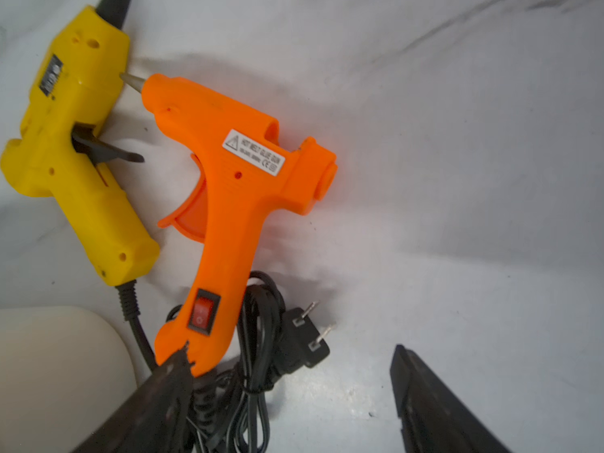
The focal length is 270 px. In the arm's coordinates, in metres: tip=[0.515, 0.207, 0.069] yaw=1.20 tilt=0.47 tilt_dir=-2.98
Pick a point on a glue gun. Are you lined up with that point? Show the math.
Glue gun: pixel (259, 178)
Going straight down, the gripper lands at: (318, 308)
Error right in the picture ≈ -0.020 m
Error up in the picture ≈ 0.062 m
Picture right, in the arm's axes = (cos(yaw), sin(yaw)) = (cos(1.20), sin(1.20)) = (0.362, 0.932)
Picture up, in the arm's axes = (-sin(yaw), cos(yaw)) = (-0.932, 0.362)
Move = error right · picture right + error up · picture up = -0.020 · (0.362, 0.932) + 0.062 · (-0.932, 0.362) = (-0.065, 0.004) m
Goal = tip + move = (0.515, 0.207) + (-0.065, 0.004) = (0.450, 0.211) m
Distance to move = √((-0.065)² + 0.004²) = 0.065 m
Lined up (within 0.02 m)? 0.065 ≥ 0.02, so no
